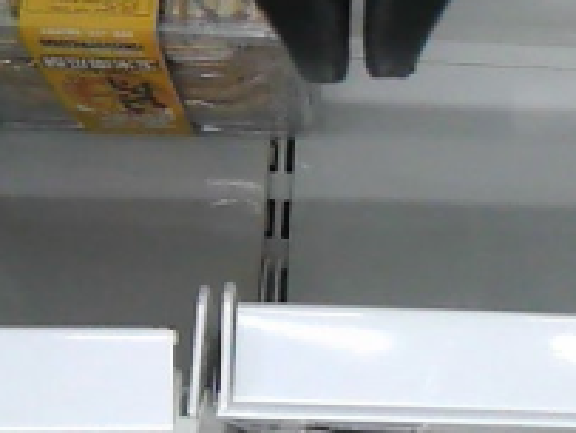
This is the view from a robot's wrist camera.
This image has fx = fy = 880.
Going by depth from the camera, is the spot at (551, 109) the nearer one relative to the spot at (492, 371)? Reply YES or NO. NO
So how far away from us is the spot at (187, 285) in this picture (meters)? 0.618
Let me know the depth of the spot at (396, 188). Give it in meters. 0.634
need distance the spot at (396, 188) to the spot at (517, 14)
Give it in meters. 0.149
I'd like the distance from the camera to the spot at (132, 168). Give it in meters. 0.641
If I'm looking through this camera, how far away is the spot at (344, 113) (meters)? 0.650
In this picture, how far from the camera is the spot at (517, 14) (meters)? 0.617
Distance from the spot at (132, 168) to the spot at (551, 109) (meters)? 0.309
